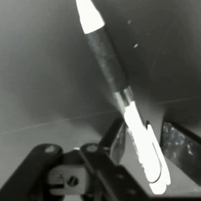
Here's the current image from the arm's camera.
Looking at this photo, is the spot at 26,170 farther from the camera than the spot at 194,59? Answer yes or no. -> no
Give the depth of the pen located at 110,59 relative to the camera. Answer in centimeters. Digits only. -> 14.6
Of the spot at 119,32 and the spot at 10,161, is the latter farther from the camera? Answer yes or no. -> yes
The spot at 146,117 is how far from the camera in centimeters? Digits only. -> 16.2
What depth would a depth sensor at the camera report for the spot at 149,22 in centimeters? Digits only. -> 14.2
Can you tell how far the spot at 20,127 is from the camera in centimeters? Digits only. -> 16.5
